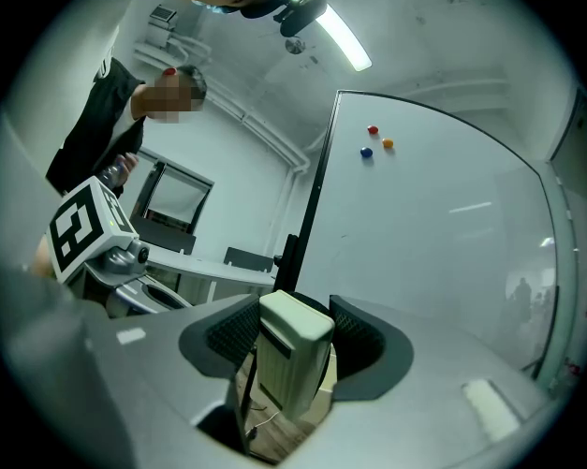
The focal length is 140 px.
Let me know whether pixel column 231, row 212 is farther from the camera than 90 cm.
A) No B) Yes
B
How far off is the eraser seen at column 294, row 354 from whoever took this picture?
A) 7 cm B) 13 cm C) 4 cm
A
From where this photo was taken, how far away is pixel column 241, row 242?
A) 207 cm B) 332 cm
A
Need depth of pixel column 359, row 114 from the camera.
A) 54 cm B) 32 cm
B
Pixel column 230, row 191 — depth?
A) 190 cm B) 347 cm C) 104 cm D) 633 cm
A
depth from camera for pixel column 249, row 125
A) 47 cm B) 172 cm C) 90 cm D) 328 cm
B
Work out how far pixel column 173, row 226 is from the camera's viewpoint.
A) 233 cm B) 113 cm C) 334 cm D) 162 cm
D
At what distance from the camera does pixel column 233, row 252 appear?
A) 188 cm B) 85 cm C) 412 cm D) 906 cm
A
